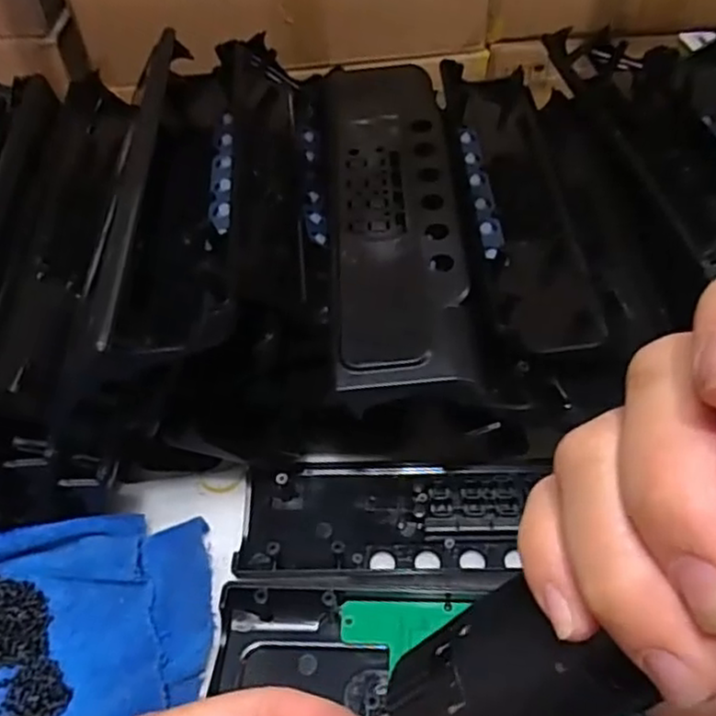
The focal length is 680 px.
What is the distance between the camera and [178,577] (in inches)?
12.87

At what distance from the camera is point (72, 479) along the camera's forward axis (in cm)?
31.7

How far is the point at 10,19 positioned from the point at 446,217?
99.0 centimetres

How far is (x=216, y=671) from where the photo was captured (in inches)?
11.68

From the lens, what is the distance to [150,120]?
0.34 meters

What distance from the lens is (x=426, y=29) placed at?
3.089 feet

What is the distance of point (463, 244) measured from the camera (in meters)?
0.33

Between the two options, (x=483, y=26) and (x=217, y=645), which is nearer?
(x=217, y=645)

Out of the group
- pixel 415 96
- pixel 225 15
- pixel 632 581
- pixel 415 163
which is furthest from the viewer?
pixel 225 15

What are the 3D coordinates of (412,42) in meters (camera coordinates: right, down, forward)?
(0.076, -0.440, 0.949)

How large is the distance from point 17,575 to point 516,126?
41.6 cm

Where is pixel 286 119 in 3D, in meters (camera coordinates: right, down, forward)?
(-0.047, -0.157, 0.451)

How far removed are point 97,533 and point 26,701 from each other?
7.5 centimetres

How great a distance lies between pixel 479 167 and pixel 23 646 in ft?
1.14

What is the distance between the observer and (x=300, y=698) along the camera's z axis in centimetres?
21.8

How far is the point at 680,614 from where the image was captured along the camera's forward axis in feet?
0.35

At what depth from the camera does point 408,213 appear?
345 millimetres

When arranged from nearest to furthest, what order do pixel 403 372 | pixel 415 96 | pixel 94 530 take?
pixel 403 372
pixel 94 530
pixel 415 96

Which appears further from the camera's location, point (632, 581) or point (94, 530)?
point (94, 530)

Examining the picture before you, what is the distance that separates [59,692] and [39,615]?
0.125ft

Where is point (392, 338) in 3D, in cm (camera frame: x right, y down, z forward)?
(1.5, -0.9, 30.2)

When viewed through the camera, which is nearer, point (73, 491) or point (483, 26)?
point (73, 491)

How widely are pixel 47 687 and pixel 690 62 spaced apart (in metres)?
0.51
